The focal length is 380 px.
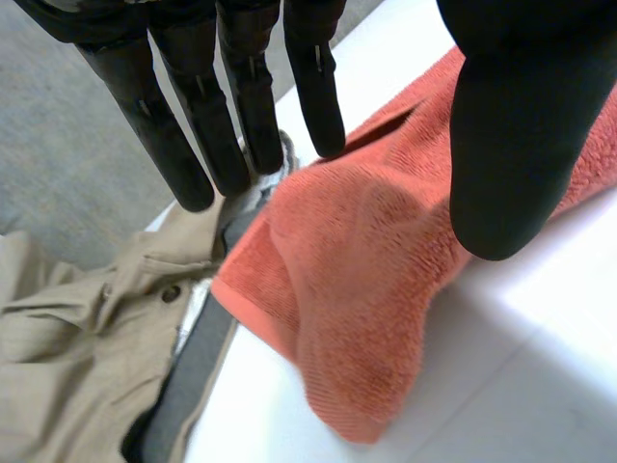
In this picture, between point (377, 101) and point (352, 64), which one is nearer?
point (377, 101)

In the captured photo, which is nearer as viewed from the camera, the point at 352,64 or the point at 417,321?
the point at 417,321

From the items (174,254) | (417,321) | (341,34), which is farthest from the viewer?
(341,34)

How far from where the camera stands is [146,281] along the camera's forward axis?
1.051ft

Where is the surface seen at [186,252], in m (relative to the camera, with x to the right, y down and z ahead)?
(-0.101, 0.014, 0.312)

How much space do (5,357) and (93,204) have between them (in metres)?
0.314

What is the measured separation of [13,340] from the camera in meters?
0.305

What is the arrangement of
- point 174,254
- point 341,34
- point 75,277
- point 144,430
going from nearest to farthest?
point 144,430 < point 174,254 < point 75,277 < point 341,34

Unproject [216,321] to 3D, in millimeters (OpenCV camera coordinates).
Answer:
(-68, 63, 275)

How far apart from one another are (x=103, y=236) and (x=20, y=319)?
11.53 inches

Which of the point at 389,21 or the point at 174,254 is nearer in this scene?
the point at 174,254

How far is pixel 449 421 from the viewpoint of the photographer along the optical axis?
14.8 cm

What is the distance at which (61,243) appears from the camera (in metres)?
0.569

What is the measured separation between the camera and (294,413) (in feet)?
0.654

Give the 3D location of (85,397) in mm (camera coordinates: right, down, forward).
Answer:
(-170, 124, 285)

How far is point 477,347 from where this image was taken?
15.9cm

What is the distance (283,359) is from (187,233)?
148mm

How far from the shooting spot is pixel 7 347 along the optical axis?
0.992 ft

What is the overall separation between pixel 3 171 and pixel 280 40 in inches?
17.08

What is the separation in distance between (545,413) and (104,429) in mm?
265

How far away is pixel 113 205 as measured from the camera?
577 mm

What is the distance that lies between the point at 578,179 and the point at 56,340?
38.4 cm

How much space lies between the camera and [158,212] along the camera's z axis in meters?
0.607
